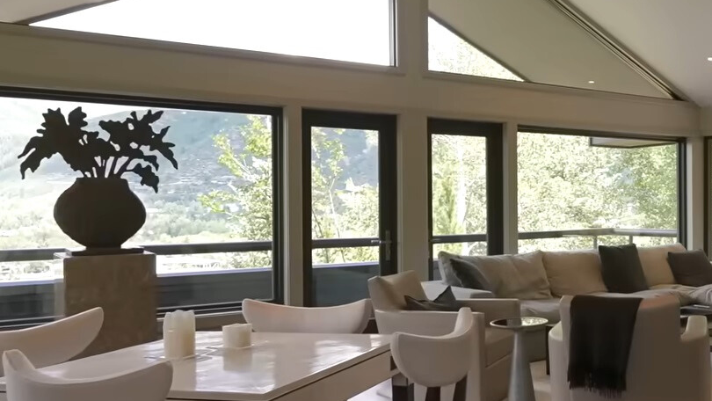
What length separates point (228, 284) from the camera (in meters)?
6.72

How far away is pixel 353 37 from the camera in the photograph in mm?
7250

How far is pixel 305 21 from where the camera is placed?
277 inches

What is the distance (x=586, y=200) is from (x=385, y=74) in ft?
8.91

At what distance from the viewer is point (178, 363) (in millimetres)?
2780

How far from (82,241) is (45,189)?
1.34 m

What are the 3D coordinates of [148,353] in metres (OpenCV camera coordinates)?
(-0.66, 0.51, 3.00)

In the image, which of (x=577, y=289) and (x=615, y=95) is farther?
(x=615, y=95)

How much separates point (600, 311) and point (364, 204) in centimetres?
374

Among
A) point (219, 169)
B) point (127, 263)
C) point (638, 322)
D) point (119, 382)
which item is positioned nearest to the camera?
point (119, 382)

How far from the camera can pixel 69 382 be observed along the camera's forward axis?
213cm

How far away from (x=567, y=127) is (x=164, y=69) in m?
3.90

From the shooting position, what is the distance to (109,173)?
5050 millimetres

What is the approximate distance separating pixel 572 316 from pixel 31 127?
4.07m

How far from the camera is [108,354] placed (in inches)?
119

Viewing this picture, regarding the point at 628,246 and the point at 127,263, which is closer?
the point at 127,263

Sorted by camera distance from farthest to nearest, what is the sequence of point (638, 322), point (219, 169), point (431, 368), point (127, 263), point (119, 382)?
1. point (219, 169)
2. point (127, 263)
3. point (638, 322)
4. point (431, 368)
5. point (119, 382)

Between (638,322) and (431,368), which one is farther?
(638,322)

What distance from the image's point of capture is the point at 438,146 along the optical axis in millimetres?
7639

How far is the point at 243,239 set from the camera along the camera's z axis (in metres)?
6.79

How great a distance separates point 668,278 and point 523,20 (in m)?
2.95

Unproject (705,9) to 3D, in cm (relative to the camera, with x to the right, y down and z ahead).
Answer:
(321, -178, 711)

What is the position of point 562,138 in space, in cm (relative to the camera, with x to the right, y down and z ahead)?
(215, -65, 835)
